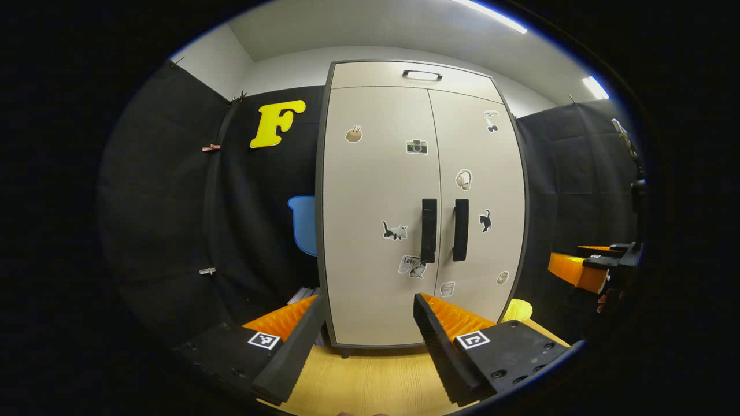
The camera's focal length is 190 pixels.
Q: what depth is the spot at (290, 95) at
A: It's 74.7 centimeters away.
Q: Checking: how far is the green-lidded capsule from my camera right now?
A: I don't see the green-lidded capsule anywhere in the frame.
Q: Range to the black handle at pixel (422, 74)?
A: The camera is 36.1 centimeters from the black handle at pixel (422, 74).
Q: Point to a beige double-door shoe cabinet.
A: (381, 190)
